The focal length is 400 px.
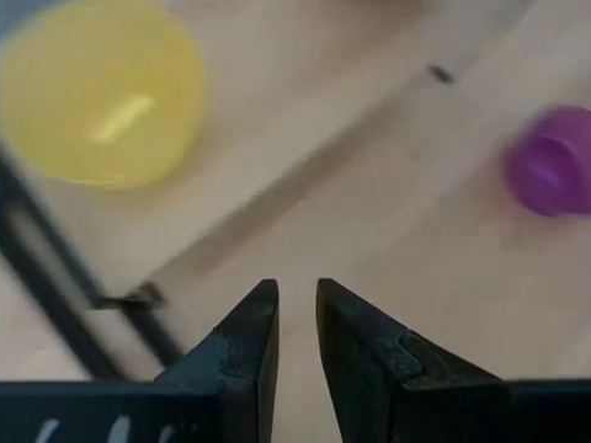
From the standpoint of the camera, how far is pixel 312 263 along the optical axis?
404 millimetres

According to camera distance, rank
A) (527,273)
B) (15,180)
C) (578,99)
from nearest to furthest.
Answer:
1. (15,180)
2. (527,273)
3. (578,99)

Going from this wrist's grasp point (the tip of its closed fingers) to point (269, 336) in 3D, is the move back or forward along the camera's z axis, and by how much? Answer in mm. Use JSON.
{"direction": "back", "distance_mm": 41}

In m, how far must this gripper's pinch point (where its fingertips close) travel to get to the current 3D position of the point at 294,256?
0.293

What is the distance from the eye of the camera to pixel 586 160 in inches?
18.17

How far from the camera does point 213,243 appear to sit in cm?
39.4

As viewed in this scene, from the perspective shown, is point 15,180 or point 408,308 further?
point 408,308

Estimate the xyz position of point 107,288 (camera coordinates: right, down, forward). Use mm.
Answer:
(-115, 41, 235)

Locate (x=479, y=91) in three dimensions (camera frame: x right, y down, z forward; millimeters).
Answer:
(210, -149, 473)

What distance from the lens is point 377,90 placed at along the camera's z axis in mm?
290

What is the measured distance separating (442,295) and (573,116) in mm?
235

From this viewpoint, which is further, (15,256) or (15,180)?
(15,256)

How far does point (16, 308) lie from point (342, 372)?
39.0 centimetres

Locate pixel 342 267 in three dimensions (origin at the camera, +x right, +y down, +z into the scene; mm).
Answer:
(47, 47, 408)

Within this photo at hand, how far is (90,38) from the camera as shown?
0.247m

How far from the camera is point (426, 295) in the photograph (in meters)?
0.414

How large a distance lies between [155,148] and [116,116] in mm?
37

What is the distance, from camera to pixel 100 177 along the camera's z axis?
0.805ft

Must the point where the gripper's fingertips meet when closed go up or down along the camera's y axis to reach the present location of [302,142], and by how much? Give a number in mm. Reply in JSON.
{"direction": "up", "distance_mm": 74}

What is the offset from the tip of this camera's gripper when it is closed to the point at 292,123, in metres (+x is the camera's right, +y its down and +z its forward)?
(-0.004, -0.087, 0.165)

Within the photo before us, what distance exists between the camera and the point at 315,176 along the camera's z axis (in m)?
0.423

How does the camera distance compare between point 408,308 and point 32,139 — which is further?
point 408,308

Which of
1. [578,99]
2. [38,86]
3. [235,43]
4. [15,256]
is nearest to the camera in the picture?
[38,86]

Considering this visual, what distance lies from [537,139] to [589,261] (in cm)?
14.3

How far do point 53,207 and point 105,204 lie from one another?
32 mm

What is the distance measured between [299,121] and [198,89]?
0.071 meters

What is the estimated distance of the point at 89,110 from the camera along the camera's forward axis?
25.6 cm
